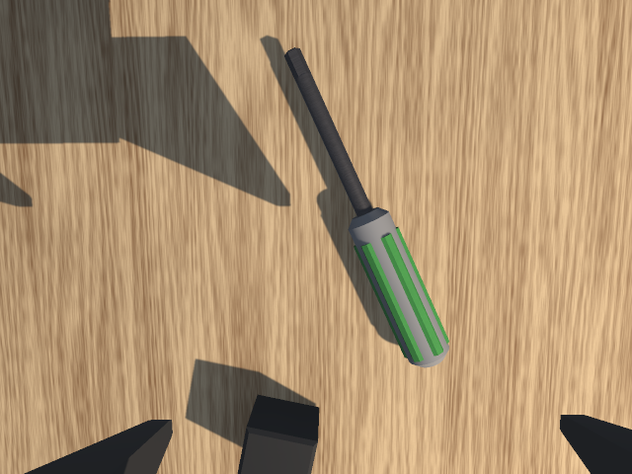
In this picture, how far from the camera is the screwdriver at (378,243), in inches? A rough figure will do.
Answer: 6 inches
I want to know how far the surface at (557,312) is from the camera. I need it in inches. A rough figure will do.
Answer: 7 inches
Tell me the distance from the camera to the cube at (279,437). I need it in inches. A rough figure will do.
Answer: 6 inches
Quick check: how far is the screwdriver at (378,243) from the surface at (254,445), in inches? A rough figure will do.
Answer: 3 inches
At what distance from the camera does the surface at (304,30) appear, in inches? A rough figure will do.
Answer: 6 inches
